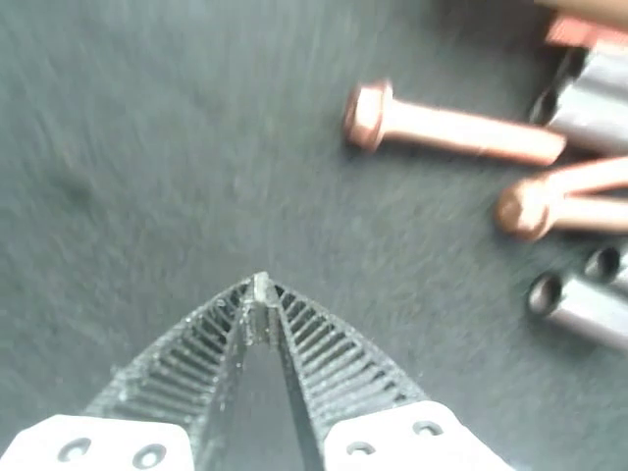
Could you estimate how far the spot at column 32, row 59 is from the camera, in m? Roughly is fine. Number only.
0.17

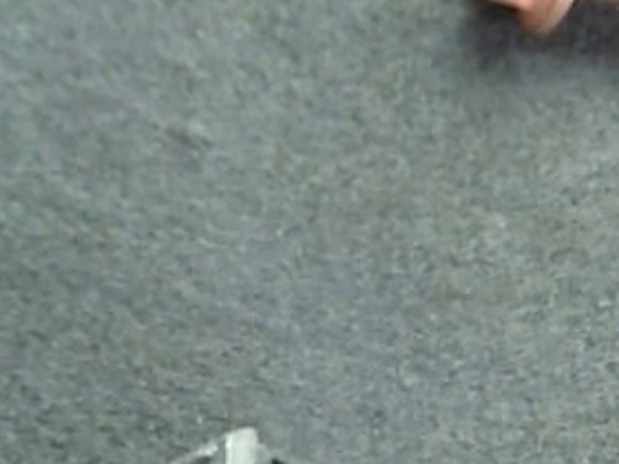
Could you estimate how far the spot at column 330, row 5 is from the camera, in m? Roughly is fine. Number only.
0.17

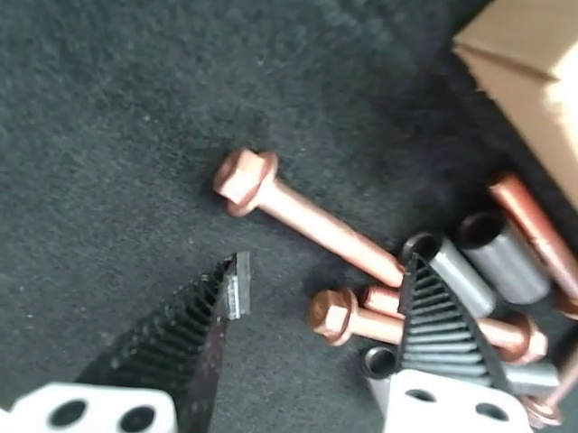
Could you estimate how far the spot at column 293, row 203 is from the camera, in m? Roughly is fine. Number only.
0.13

